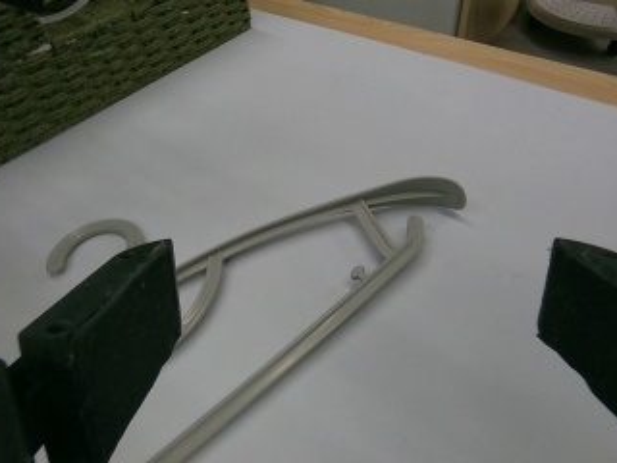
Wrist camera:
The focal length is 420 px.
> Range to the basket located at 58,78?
Depth: 0.377m.
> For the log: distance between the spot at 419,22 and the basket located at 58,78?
About 1.363m, straight-line.
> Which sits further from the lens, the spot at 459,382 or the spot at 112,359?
Looks like the spot at 459,382.
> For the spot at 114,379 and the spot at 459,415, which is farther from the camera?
My answer is the spot at 459,415.
